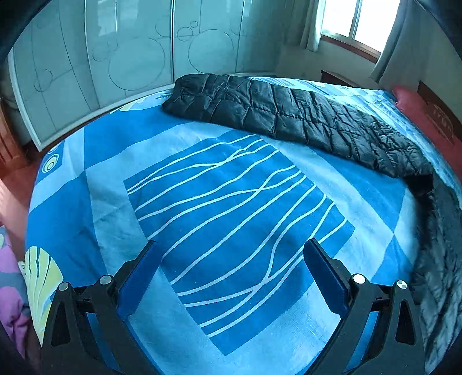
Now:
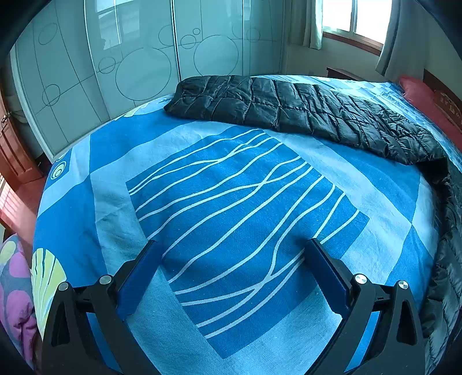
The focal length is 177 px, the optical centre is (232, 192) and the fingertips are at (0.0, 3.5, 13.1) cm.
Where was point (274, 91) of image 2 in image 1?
[272, 96]
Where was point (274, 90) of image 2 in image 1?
[272, 95]
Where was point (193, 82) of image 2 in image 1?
[191, 80]
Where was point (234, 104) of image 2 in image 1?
[233, 108]
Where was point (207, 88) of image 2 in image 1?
[206, 88]
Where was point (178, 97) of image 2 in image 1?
[177, 95]
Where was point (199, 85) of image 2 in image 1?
[197, 84]
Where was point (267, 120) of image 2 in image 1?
[264, 127]
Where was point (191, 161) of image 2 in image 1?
[191, 164]
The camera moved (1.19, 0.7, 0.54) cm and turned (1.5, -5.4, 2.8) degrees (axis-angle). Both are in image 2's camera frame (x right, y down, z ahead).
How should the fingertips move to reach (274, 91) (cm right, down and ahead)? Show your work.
Same point in image 1: (272, 96)
Lens distortion: too large to triangulate
Depth by eye ≈ 21.4 cm
Right of the camera ≈ 5.9 cm
Down from the camera ≈ -14.3 cm
From the fingertips = (right, down, depth) − fingertips = (5.9, -14.3, 21.4) − (0.0, 3.5, 13.1) = (5.9, -17.8, 8.3) cm
Would the fingertips close on that exact spot? no
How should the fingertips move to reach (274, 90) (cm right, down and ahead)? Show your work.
Same point in image 1: (272, 95)
Lens distortion: too large to triangulate
Depth by eye ≈ 21.4 cm
Right of the camera ≈ 5.9 cm
Down from the camera ≈ -14.4 cm
From the fingertips = (right, down, depth) − fingertips = (5.9, -14.4, 21.4) − (0.0, 3.5, 13.1) = (5.9, -17.9, 8.3) cm
Would the fingertips close on that exact spot? no
